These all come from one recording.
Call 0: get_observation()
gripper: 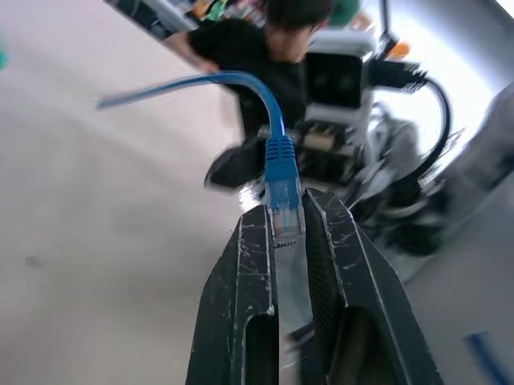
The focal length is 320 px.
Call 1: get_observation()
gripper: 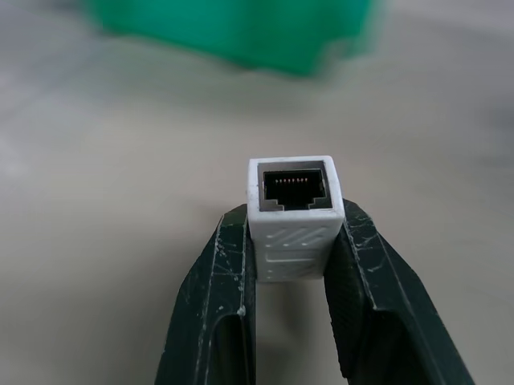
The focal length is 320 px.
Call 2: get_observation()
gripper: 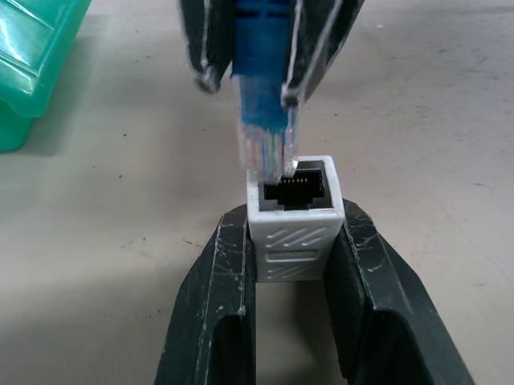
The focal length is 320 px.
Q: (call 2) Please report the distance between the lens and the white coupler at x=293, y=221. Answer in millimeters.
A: 68 millimetres
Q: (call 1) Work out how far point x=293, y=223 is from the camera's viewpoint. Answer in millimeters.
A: 70 millimetres
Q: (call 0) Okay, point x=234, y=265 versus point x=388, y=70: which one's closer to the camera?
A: point x=234, y=265
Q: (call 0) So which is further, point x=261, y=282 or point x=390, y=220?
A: point x=390, y=220
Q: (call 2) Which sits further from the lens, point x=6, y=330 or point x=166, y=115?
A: point x=166, y=115
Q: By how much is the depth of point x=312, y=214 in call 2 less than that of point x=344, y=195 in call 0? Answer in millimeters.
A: 170 millimetres
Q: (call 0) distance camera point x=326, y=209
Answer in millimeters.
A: 80 millimetres
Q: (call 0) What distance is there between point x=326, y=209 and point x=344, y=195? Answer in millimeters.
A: 165 millimetres
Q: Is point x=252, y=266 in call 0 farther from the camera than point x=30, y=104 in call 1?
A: no
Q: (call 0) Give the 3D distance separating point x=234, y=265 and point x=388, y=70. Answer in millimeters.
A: 181 millimetres
